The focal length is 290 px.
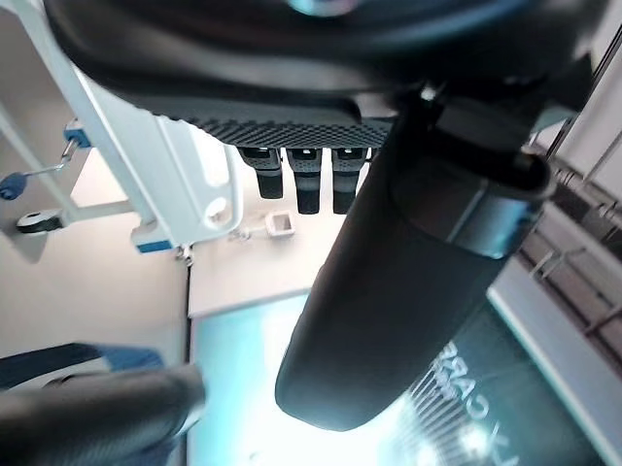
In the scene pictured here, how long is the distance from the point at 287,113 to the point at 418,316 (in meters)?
0.056

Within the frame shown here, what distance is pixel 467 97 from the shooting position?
0.176 feet

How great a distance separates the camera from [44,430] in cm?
14.1

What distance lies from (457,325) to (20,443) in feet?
0.658

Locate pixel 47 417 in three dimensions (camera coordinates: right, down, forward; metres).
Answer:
(-0.140, 0.088, 0.145)

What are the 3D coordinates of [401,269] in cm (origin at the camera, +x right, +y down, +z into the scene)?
(1.7, 0.6, 6.5)

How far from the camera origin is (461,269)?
0.203 feet

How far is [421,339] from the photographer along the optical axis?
73 mm

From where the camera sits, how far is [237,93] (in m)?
0.060

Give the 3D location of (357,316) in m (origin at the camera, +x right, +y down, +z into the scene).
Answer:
(0.008, 0.019, 0.075)

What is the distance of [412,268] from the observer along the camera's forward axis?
2.54 inches

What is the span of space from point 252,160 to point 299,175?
0.039 m

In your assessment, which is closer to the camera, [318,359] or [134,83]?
[134,83]

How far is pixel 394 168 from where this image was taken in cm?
6.2

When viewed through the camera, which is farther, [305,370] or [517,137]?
[305,370]

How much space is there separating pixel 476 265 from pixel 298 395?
2.64 inches

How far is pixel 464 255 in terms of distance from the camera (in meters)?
0.060

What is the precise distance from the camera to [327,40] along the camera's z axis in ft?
0.159

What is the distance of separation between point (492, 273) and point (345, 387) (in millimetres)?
51
